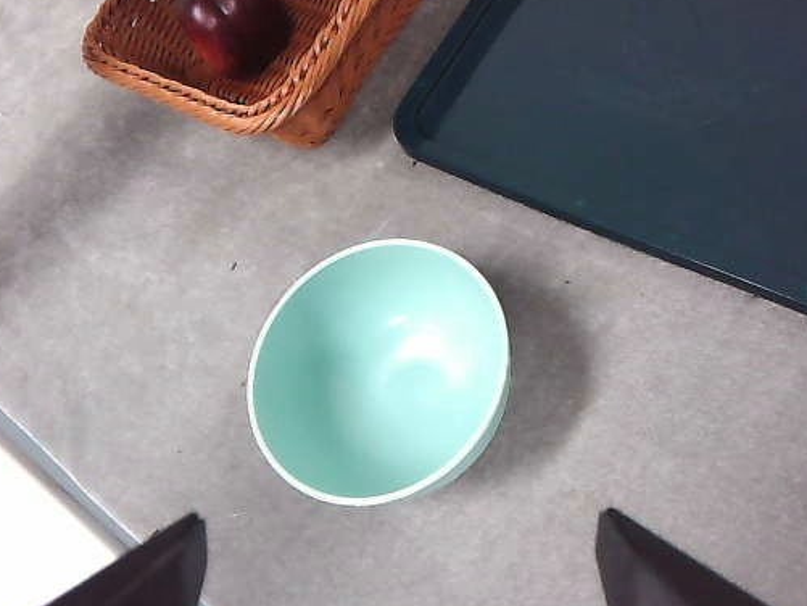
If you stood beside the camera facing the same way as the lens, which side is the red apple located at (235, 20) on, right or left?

left

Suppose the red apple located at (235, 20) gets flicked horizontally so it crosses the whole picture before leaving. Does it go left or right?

right

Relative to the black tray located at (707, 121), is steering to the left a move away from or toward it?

away from

